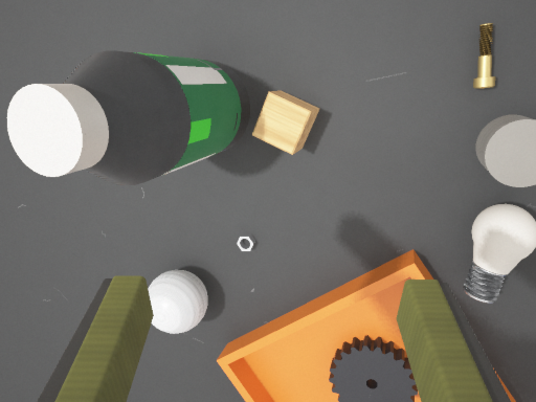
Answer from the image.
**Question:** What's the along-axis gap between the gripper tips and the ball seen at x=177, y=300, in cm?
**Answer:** About 9.5cm

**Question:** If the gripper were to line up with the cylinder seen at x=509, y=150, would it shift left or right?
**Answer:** Right

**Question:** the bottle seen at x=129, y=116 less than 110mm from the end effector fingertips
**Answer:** Yes

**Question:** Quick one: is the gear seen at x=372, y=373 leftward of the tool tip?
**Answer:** No

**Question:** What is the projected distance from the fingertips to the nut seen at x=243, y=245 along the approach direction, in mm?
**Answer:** About 124mm

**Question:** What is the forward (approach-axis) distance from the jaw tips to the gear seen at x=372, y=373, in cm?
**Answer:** About 7.2cm

